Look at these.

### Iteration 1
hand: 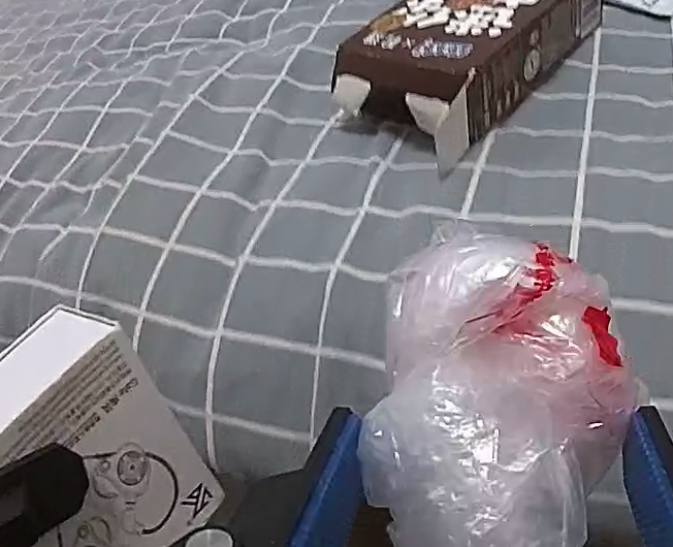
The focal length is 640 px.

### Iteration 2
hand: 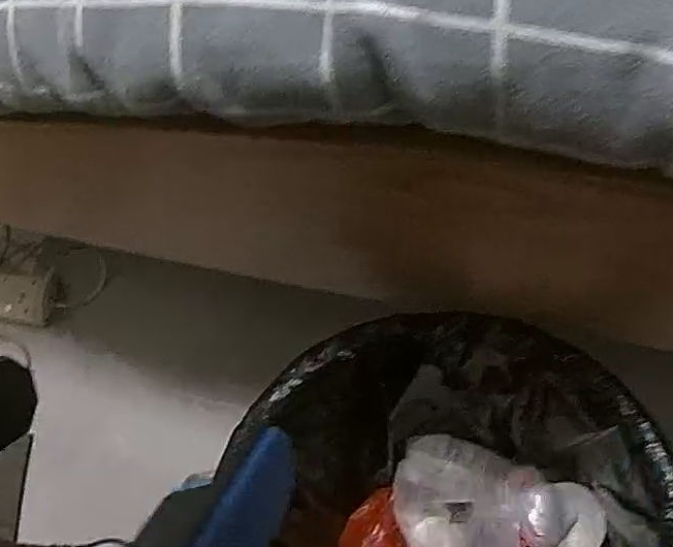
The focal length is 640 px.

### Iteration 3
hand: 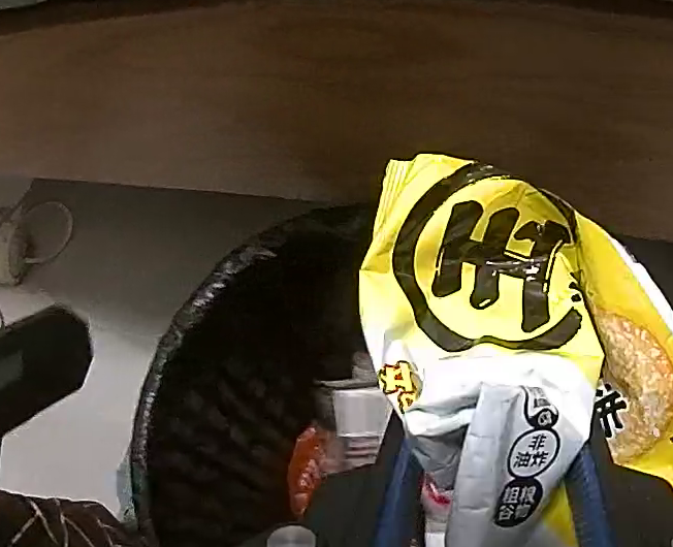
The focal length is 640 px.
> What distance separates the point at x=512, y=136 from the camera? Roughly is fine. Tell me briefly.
The depth is 254 mm.
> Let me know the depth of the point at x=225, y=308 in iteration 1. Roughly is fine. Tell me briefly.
Somewhere near 283 mm.
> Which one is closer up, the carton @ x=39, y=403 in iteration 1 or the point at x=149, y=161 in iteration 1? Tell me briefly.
Looks like the carton @ x=39, y=403 in iteration 1.
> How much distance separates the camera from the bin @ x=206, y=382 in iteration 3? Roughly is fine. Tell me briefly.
Estimated at 397 mm.
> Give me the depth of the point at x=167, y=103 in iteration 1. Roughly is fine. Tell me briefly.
Approximately 413 mm.
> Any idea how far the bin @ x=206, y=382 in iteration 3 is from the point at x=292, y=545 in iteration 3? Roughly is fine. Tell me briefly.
The distance is about 330 mm.
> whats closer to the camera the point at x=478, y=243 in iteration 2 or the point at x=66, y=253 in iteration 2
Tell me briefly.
The point at x=478, y=243 in iteration 2 is in front.
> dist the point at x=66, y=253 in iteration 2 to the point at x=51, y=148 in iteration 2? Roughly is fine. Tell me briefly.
Around 553 mm, point to point.
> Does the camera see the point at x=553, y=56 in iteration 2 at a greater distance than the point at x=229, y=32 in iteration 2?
No.
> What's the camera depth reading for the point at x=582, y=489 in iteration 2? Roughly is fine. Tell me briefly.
441 mm, roughly.
